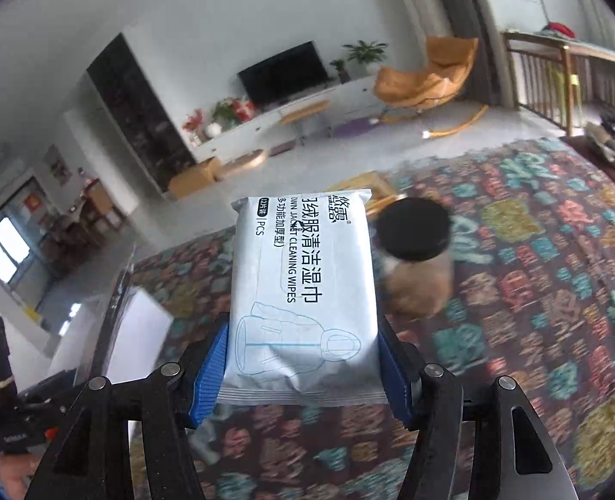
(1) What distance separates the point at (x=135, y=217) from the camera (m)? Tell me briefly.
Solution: 3.40 m, roughly.
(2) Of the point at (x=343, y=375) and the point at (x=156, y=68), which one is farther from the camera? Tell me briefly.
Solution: The point at (x=156, y=68) sits farther back.
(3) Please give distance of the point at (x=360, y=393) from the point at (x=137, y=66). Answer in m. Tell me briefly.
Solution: Roughly 3.54 m in a straight line.
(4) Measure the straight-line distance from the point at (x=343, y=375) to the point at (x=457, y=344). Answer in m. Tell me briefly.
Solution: approx 0.22 m
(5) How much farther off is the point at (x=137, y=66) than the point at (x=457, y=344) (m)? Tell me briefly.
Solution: by 1.81 m
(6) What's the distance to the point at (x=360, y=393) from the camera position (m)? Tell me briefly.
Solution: 0.10 m from the camera.
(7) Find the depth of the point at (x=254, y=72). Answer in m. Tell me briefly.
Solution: It's about 2.31 m away.
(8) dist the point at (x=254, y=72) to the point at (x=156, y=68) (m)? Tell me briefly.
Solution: Approximately 1.23 m.
